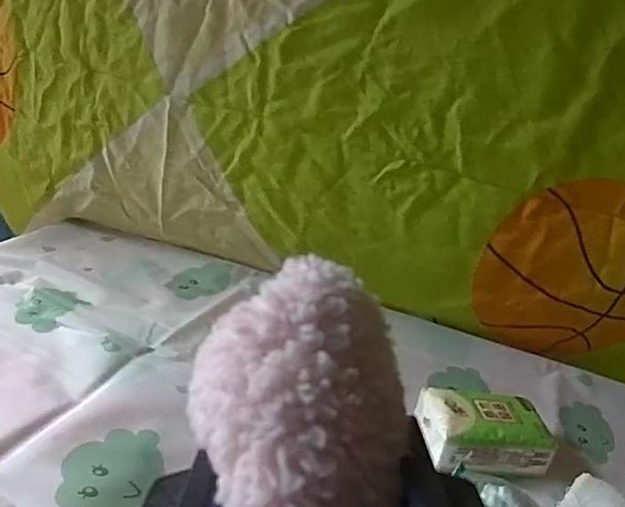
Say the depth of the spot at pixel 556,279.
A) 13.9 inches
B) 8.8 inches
A
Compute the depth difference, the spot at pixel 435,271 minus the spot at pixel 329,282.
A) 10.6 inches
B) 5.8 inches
A
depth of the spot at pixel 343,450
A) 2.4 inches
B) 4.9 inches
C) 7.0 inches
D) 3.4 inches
D
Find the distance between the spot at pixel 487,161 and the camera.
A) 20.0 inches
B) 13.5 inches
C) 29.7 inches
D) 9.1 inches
B
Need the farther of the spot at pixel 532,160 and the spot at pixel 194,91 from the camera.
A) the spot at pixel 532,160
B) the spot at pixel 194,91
B
